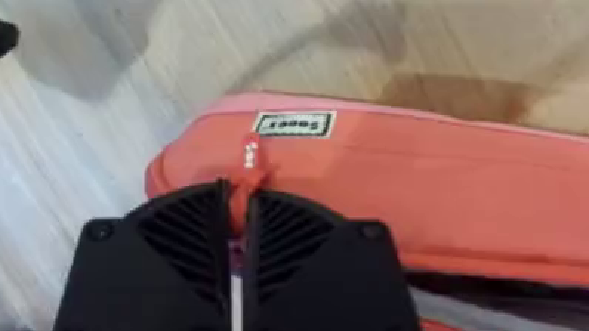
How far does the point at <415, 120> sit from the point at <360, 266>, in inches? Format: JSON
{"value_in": 4.1}

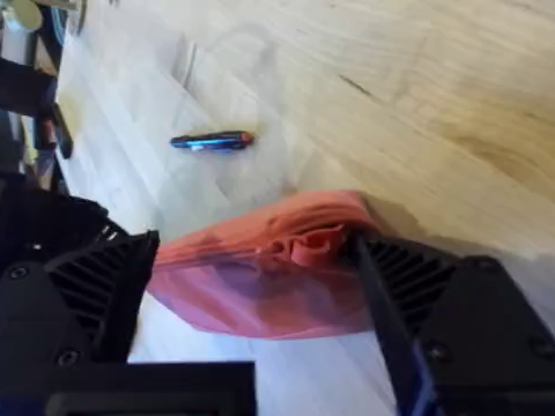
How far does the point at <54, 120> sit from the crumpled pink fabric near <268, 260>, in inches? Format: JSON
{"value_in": 32.9}

